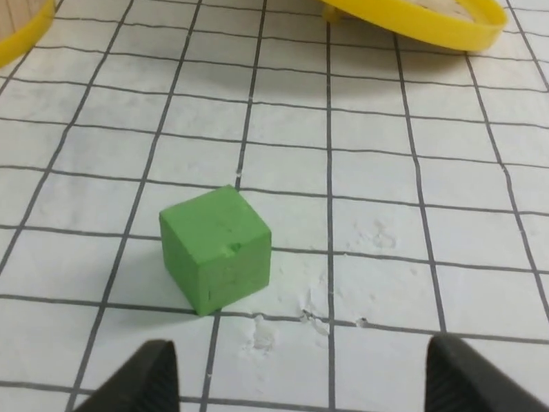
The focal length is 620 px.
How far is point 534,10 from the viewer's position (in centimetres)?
49.5

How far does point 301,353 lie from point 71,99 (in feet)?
0.697

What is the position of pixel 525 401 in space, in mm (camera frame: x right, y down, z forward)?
(36, 28, 89)

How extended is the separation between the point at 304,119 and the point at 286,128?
1.4cm

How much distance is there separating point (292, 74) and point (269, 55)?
0.084ft

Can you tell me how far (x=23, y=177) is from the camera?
12.38 inches

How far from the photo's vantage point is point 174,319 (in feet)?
0.843

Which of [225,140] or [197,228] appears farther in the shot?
[225,140]

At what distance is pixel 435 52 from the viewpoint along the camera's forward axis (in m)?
0.436

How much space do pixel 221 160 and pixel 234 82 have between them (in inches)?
3.05

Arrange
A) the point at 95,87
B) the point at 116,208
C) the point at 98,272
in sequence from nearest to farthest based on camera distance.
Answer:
the point at 98,272 < the point at 116,208 < the point at 95,87

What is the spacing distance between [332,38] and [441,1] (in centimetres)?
10.3

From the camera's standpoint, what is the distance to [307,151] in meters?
0.345

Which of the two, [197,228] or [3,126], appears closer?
[197,228]

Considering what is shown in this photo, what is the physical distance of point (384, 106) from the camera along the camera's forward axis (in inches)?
15.09

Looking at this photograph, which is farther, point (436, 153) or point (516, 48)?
point (516, 48)

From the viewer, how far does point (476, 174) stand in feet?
1.116

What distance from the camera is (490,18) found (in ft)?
1.477

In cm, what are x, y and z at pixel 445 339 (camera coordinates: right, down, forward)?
(3.1, 2.4, 11.3)

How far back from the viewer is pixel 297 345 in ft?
0.824

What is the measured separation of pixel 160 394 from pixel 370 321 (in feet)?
0.566

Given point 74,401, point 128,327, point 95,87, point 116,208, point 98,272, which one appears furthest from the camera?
point 95,87

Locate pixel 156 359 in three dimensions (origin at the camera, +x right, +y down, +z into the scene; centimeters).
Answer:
(-2.0, 2.6, 10.3)
